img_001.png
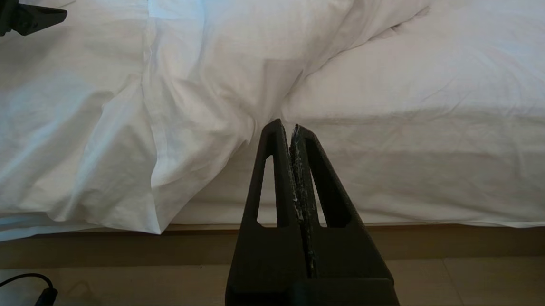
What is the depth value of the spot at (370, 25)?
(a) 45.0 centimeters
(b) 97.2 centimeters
(a)
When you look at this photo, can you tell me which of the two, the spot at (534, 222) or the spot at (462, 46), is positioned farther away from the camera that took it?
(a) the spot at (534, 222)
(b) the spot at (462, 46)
(a)
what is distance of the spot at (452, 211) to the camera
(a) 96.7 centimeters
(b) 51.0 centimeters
(b)
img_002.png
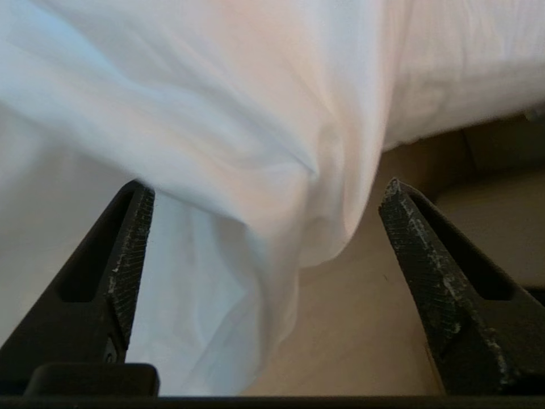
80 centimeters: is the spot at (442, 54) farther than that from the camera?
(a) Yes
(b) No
(b)
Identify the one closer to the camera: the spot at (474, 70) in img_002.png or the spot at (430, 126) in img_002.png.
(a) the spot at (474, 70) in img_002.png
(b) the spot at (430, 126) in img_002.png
(a)
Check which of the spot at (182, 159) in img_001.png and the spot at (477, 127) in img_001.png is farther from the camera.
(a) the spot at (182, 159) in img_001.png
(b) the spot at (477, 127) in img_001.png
(b)
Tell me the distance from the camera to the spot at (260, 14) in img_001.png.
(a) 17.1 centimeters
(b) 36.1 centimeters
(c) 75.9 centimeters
(b)
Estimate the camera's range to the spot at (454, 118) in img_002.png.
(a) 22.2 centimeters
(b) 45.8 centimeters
(b)
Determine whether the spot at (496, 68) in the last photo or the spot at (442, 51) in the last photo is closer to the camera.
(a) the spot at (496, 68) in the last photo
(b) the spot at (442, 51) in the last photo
(b)
